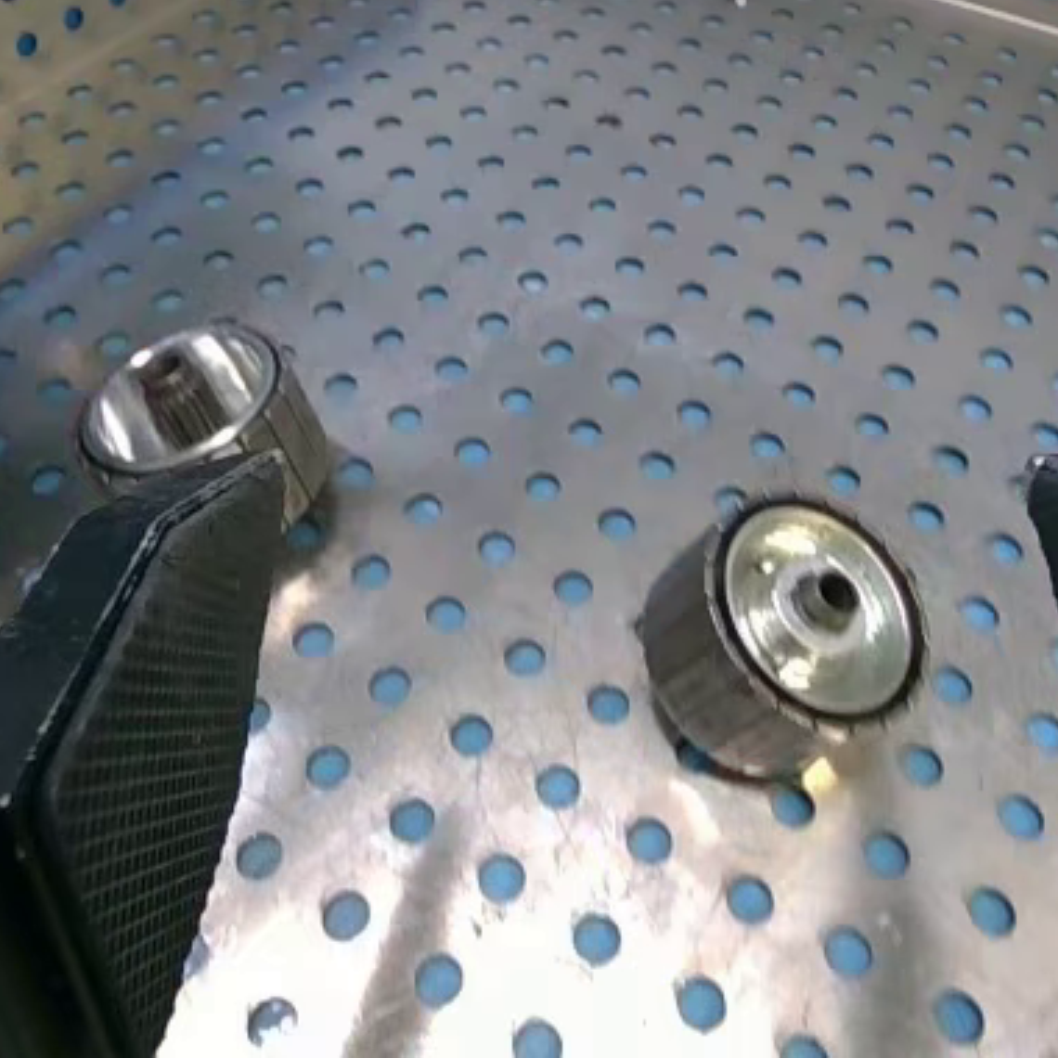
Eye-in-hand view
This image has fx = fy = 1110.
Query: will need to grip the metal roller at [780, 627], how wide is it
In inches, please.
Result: 1.6 in
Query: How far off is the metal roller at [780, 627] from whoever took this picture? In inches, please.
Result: 6.0 in
